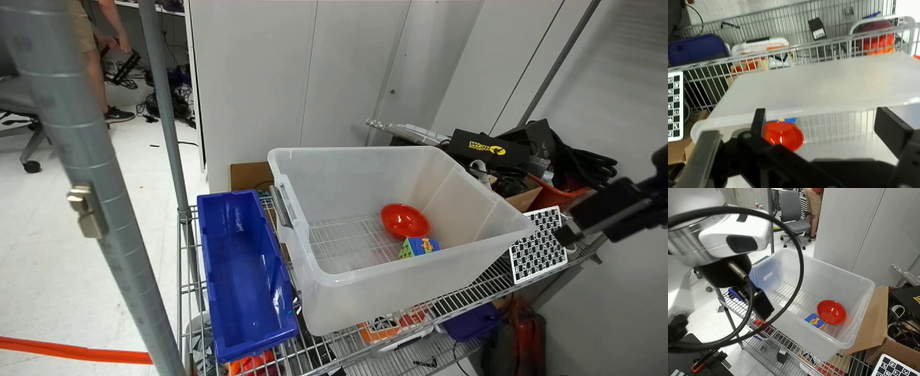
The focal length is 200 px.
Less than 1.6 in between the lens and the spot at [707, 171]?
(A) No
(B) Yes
A
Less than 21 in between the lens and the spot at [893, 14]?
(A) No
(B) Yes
A
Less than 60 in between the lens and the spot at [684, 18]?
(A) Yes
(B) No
A
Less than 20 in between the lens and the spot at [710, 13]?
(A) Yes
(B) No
B
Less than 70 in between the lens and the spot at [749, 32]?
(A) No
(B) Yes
B
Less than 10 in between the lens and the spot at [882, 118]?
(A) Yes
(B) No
A
